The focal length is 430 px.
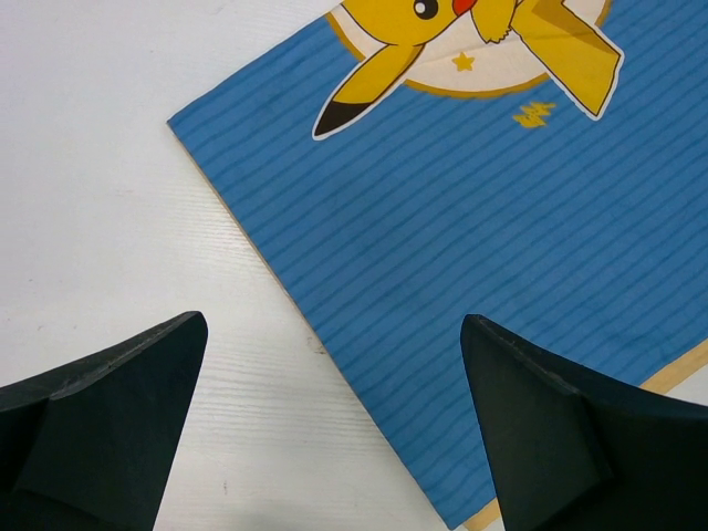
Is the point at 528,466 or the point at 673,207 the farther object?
the point at 673,207

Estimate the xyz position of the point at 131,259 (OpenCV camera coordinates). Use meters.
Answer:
(-0.154, -0.009, 0.303)

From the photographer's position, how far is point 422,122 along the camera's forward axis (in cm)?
31.8

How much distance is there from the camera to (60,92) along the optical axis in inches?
11.94

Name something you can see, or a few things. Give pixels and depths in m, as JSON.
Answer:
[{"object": "blue placemat", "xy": [498, 277], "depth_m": 0.316}]

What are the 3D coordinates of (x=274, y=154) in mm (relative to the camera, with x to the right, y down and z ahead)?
(-53, -85, 309)

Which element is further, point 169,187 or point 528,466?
point 169,187

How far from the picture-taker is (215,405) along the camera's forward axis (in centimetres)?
30.4

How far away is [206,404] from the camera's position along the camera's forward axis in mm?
304

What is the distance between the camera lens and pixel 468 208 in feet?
1.041

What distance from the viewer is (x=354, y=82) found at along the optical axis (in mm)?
315

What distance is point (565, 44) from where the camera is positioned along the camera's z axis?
1.076ft

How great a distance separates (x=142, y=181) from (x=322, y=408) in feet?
0.676

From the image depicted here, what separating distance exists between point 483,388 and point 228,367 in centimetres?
22.1

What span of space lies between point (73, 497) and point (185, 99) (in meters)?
0.291

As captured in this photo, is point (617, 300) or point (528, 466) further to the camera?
point (617, 300)

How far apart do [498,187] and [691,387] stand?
0.214 m

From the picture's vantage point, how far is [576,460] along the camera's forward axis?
0.075 m
